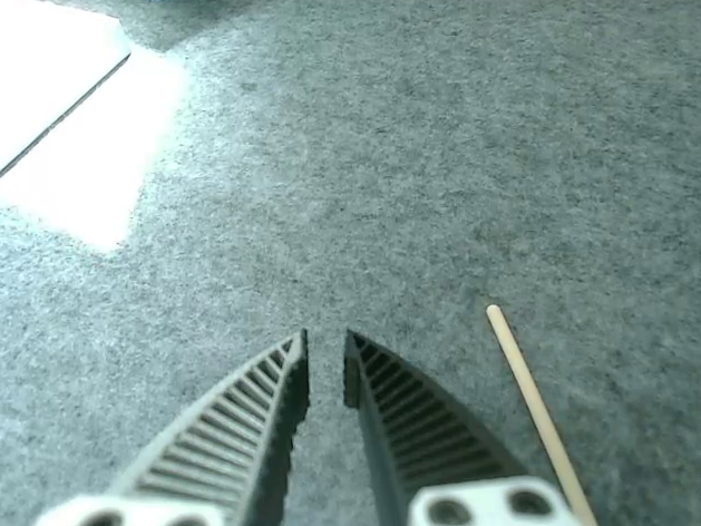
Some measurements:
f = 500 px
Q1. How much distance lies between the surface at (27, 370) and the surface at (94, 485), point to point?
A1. 5.8 cm.

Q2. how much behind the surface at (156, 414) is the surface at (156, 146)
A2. 8.4 cm.

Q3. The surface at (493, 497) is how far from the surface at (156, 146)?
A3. 25.3 cm.

